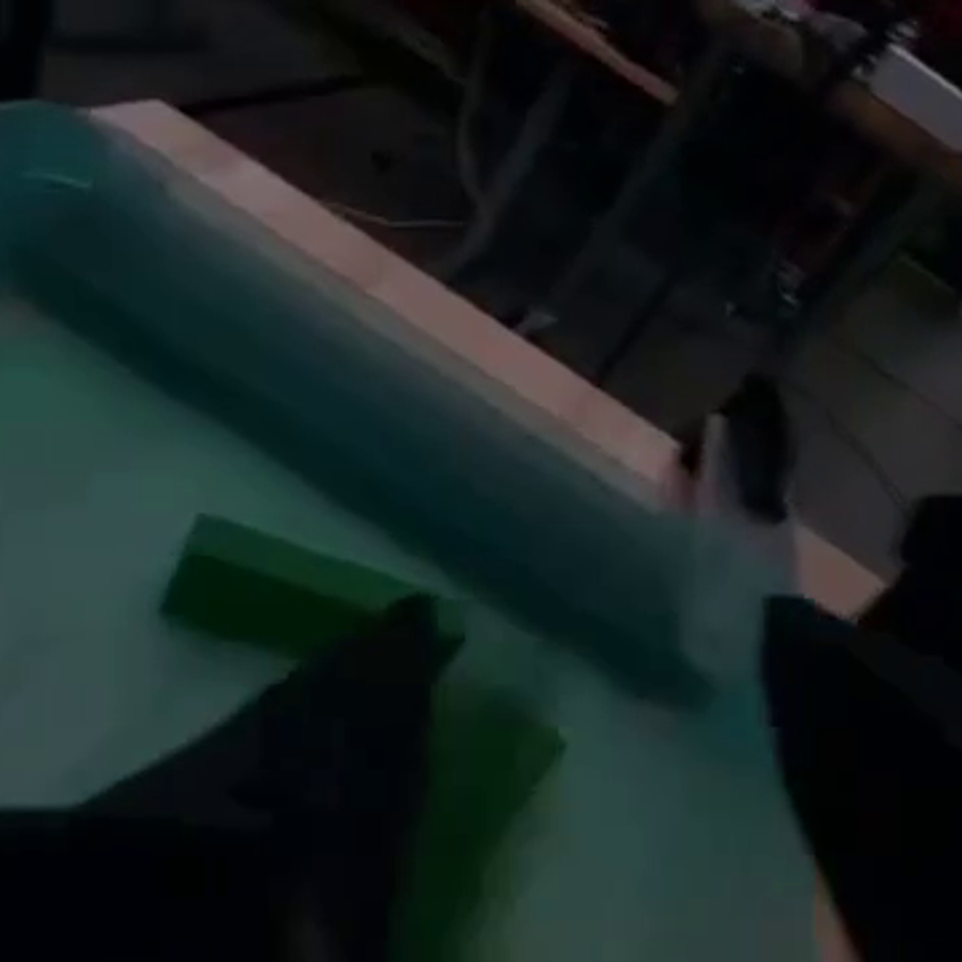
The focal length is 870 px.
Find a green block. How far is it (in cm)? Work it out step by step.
Position in the image: (257, 589)
Endpoints: (275, 649), (307, 552)
Size in the image = sqrt((307 - 275)^2 + (649 - 552)^2) = 102 px
True size: about 2.5 cm
Distance from the camera = focal length * true size / size in the image = 870 * 2.5 / 102 = 21.3 cm
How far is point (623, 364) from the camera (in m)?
2.515
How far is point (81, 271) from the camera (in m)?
0.254
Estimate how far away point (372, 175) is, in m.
2.621
